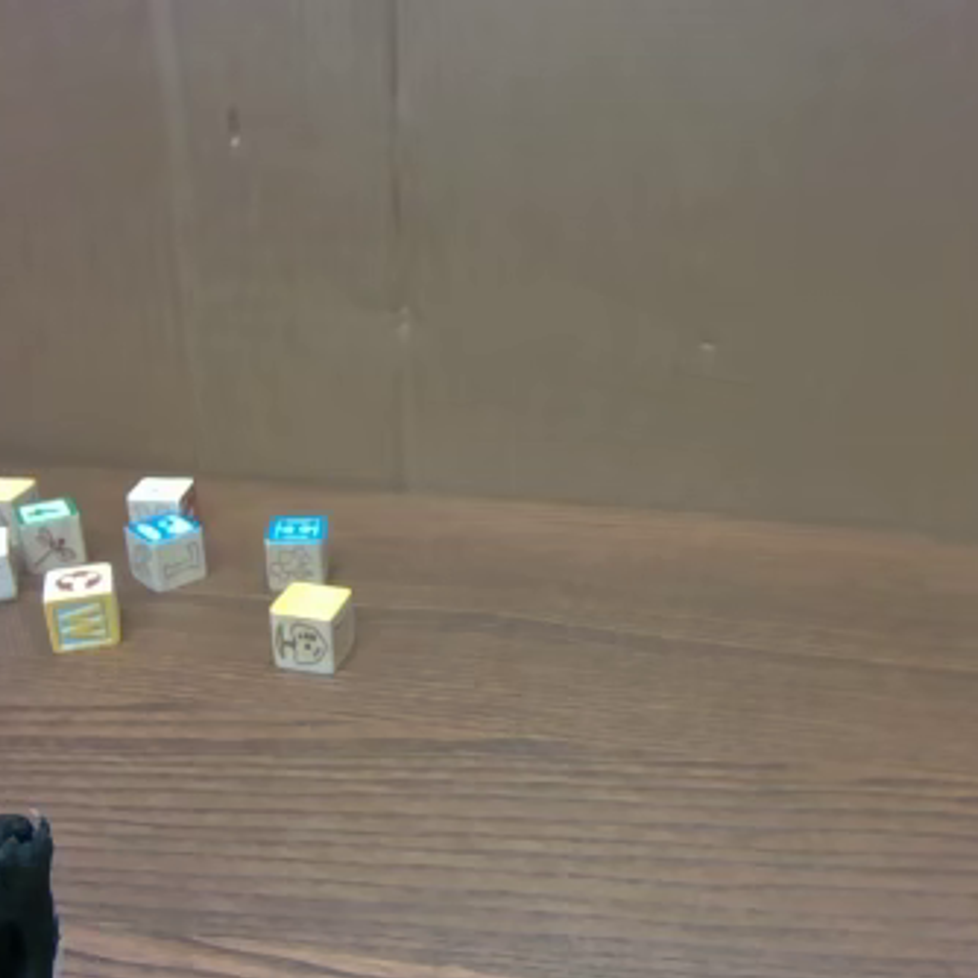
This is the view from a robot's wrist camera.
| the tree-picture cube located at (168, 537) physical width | 39mm |
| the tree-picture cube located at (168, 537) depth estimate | 502mm |
